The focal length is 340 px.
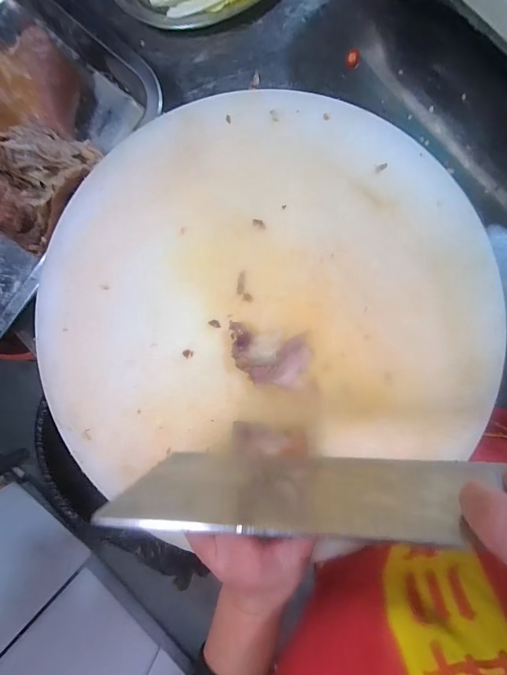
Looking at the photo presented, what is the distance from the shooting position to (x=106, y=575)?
129.1cm

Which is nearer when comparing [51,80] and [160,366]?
[160,366]

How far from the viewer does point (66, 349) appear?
31.5cm

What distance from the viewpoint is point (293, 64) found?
1.097 ft

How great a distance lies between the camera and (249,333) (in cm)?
27.1

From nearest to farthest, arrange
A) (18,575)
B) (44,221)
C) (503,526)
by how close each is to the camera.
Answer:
(503,526)
(44,221)
(18,575)

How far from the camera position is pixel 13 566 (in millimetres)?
1060

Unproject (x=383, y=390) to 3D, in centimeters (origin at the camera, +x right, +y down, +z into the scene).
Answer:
(10.1, 4.2, 26.1)

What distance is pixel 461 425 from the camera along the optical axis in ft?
0.834

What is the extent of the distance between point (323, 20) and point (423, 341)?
314mm

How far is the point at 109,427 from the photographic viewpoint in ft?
1.021

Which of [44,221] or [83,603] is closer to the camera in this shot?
[44,221]

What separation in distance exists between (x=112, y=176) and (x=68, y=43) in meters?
0.192

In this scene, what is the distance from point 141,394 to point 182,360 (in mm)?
50

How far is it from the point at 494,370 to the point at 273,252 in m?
0.188

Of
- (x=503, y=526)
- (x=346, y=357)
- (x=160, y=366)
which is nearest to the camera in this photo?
(x=503, y=526)

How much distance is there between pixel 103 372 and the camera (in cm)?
30.8

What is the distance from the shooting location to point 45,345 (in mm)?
321

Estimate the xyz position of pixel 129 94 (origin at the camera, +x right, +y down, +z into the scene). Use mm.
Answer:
(-125, -247, 365)

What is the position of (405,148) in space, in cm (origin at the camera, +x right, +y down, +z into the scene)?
(11.1, -13.7, 24.9)

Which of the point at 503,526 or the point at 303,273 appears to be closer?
the point at 503,526

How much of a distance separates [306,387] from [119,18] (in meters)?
0.405

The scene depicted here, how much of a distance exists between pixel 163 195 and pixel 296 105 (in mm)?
123
